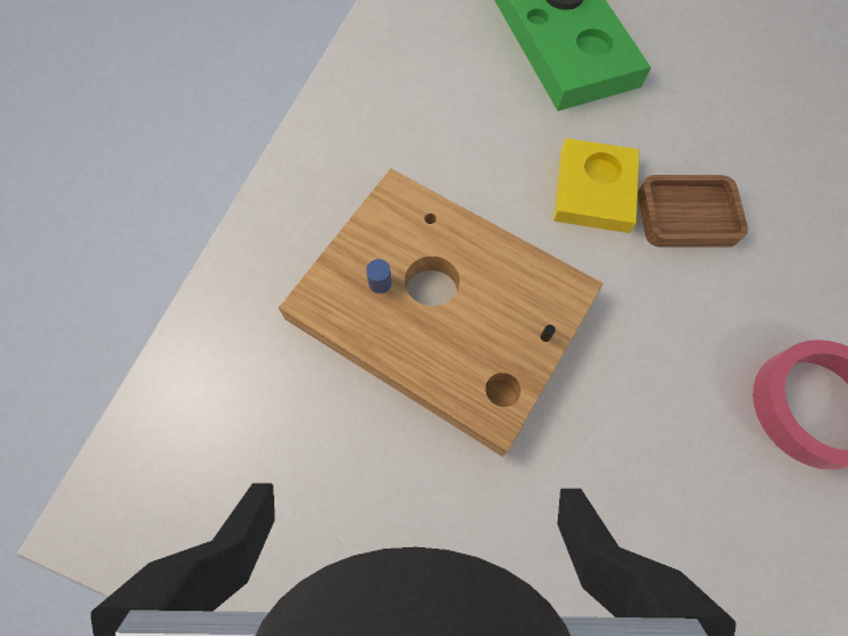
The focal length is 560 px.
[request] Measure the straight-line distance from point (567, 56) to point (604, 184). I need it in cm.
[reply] 14.8 cm
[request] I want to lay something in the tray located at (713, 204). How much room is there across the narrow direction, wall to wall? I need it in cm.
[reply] 5.6 cm
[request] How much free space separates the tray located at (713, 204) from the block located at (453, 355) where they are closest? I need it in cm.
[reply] 7.8 cm
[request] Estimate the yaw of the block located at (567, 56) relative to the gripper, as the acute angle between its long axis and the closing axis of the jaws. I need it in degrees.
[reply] 69°
